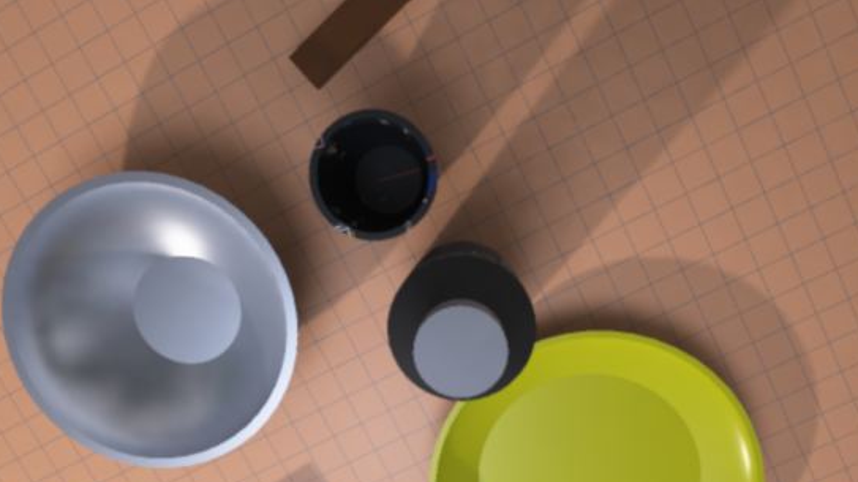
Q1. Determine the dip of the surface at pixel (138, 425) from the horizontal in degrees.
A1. 52

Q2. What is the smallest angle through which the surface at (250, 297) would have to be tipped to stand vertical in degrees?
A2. 55

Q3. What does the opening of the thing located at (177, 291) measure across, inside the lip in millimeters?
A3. 125

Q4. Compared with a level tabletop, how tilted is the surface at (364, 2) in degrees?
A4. 0

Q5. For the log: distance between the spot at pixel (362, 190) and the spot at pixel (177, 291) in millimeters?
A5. 107

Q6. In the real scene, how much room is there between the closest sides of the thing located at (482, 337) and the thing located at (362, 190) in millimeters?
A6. 14

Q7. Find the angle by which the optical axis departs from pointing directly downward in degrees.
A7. 5

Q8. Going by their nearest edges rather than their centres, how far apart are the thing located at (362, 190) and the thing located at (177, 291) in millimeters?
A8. 29

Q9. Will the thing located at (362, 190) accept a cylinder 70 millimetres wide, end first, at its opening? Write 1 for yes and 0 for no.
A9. 0

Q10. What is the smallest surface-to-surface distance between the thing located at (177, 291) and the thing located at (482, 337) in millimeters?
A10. 44

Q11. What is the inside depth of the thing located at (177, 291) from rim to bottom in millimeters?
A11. 38

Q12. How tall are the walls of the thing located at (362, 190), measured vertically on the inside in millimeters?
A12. 49

